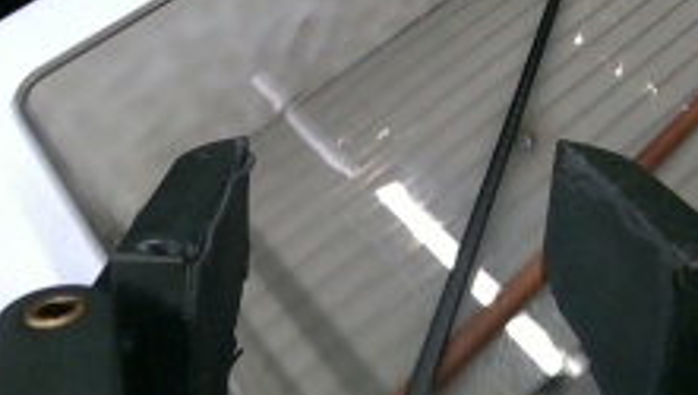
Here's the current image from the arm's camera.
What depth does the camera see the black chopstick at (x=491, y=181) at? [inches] I'd estimate 9.3 inches.
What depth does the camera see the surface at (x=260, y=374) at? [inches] I'd estimate 8.5 inches.
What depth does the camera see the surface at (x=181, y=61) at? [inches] I'd estimate 8.8 inches.
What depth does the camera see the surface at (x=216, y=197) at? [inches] I'd estimate 3.3 inches.
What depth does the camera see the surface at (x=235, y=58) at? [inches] I'd estimate 9.3 inches.
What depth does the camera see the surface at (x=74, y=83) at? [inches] I'd estimate 7.9 inches.
